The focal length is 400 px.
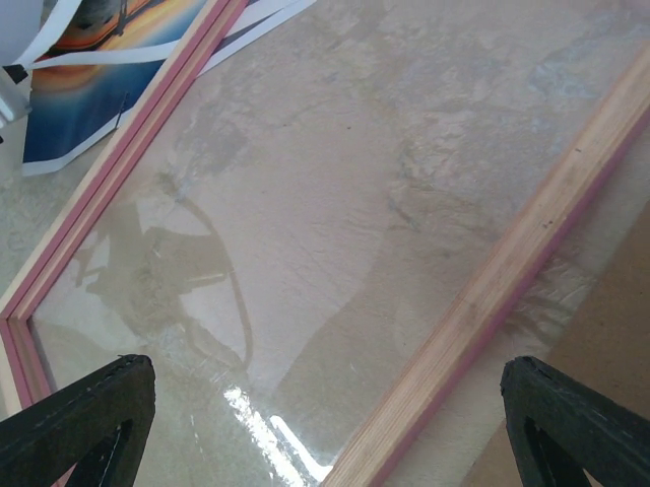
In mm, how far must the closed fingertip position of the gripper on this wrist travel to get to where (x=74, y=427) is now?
52

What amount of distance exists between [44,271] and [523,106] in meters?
0.389

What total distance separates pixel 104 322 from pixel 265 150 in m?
0.178

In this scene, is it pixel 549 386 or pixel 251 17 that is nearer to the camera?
pixel 549 386

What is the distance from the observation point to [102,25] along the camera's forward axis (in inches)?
19.74

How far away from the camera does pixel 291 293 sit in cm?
22.2

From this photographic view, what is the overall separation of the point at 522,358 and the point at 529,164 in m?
0.121

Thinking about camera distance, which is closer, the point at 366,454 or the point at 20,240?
the point at 366,454

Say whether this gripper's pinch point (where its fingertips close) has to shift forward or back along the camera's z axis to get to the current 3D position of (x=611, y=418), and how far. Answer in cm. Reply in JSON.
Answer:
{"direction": "back", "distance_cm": 3.1}

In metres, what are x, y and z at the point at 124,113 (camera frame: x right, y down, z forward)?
(-0.198, -0.127, 0.389)

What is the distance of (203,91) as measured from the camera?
33.5 cm

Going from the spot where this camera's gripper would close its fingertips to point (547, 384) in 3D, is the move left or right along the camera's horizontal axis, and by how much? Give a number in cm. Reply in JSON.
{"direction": "right", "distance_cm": 4.3}

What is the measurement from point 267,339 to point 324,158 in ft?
0.367

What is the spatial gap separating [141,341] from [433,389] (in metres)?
0.201

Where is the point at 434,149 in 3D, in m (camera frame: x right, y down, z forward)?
(0.057, -0.048, 0.208)

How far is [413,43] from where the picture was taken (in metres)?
0.239

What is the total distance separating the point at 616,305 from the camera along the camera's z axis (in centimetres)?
14.5

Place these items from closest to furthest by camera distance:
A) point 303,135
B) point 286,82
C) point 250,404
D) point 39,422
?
point 39,422 → point 250,404 → point 303,135 → point 286,82

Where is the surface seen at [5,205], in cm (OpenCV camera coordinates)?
(-38.2, -4.3, 46.9)

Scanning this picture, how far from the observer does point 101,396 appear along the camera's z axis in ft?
0.241

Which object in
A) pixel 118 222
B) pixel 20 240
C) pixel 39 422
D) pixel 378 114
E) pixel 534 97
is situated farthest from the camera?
pixel 20 240

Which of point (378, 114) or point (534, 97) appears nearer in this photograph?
point (534, 97)

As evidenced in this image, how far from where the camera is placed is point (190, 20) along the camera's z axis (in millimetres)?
387

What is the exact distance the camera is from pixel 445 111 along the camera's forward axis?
212 mm

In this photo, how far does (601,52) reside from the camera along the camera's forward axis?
181mm

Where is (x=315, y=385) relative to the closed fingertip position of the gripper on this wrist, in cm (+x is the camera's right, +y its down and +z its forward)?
(-0.6, 3.8, 10.1)

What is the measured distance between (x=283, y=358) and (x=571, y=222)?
0.492 feet
